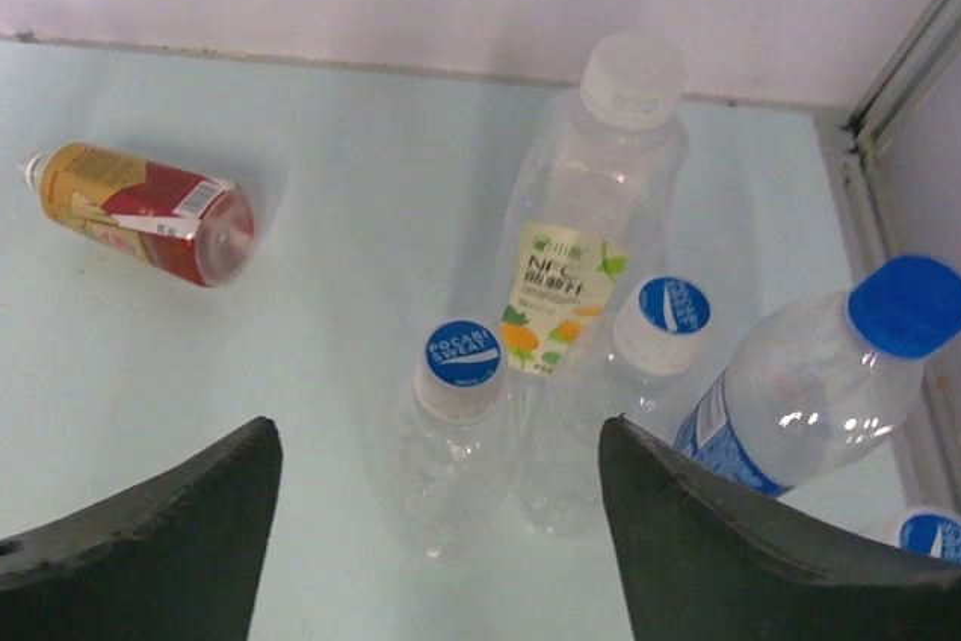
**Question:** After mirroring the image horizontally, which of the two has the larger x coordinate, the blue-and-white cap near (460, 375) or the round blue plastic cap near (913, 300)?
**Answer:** The blue-and-white cap.

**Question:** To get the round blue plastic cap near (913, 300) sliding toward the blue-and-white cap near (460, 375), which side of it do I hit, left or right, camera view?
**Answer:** Right.

